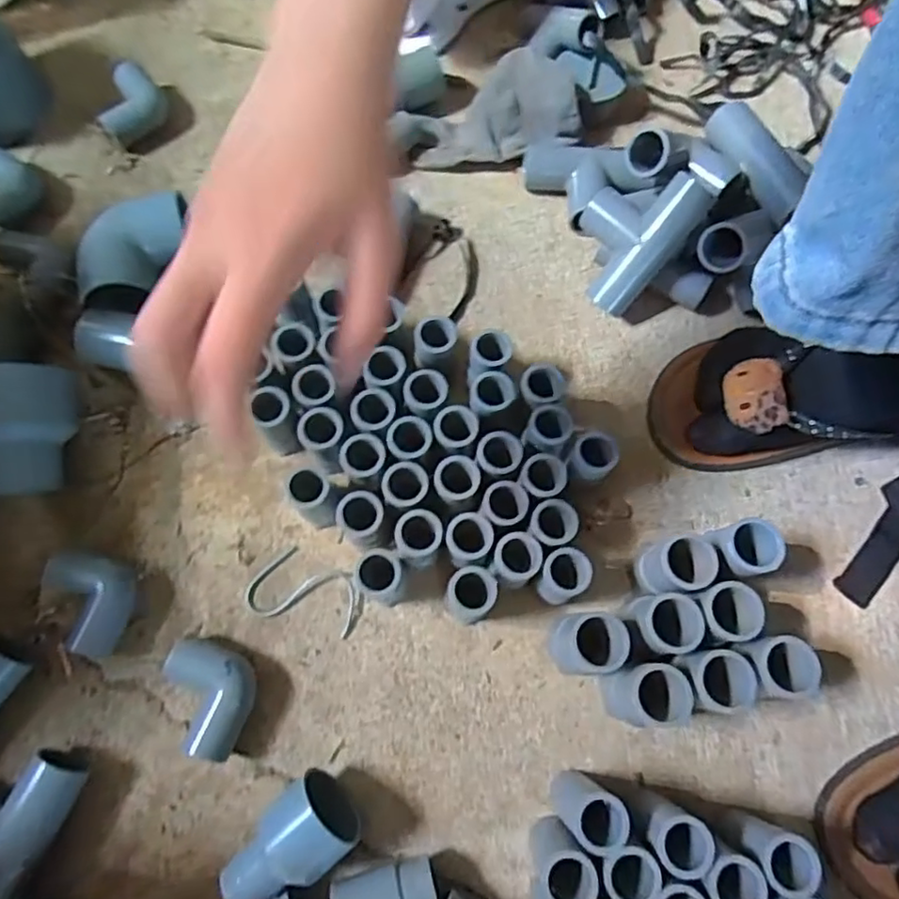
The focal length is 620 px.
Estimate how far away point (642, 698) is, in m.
0.35
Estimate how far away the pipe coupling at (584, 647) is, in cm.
37.4
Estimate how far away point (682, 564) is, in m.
0.38
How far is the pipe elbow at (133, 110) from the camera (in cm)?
51.7
